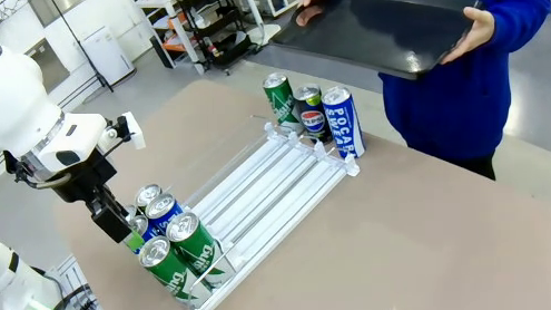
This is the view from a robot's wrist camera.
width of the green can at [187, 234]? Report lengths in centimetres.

5.0 cm

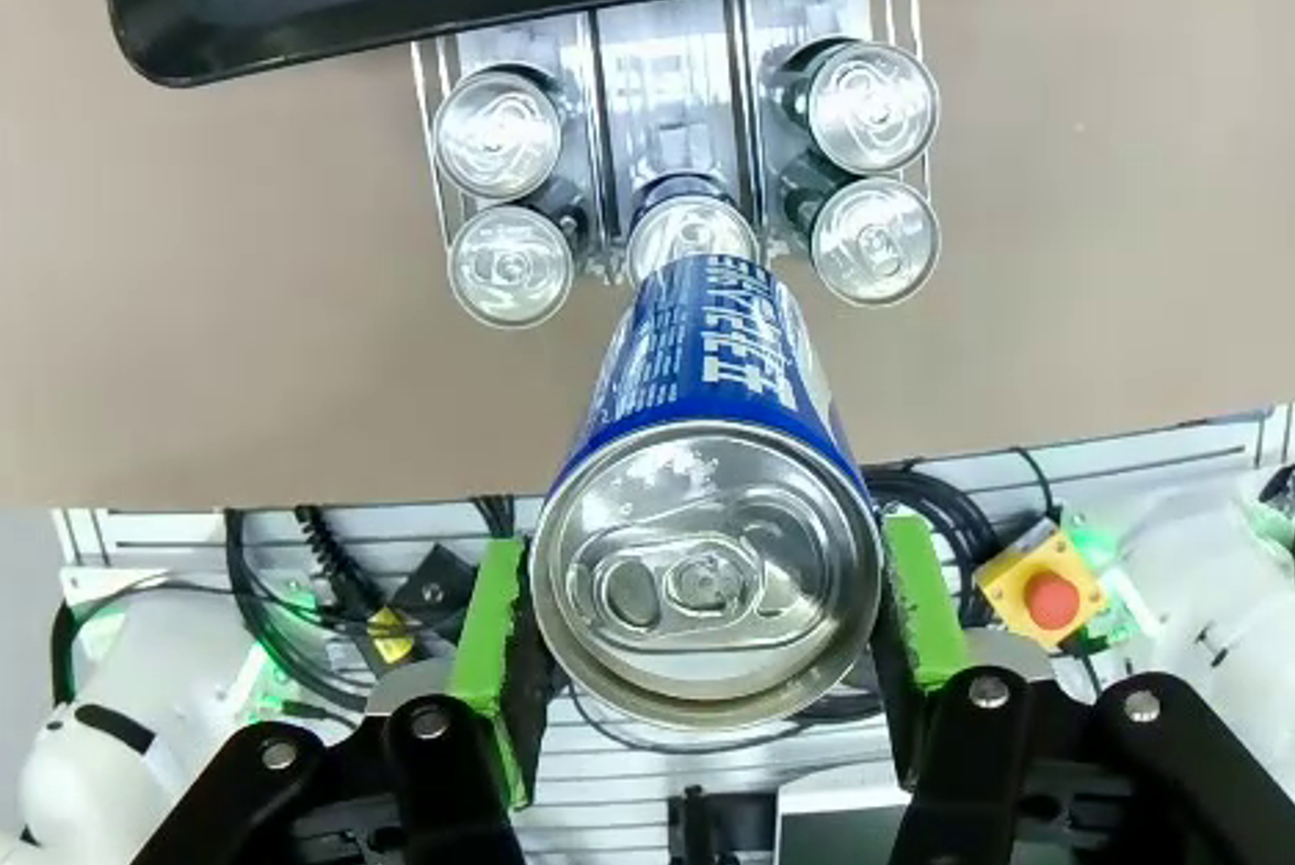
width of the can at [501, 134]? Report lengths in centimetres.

5.2 cm

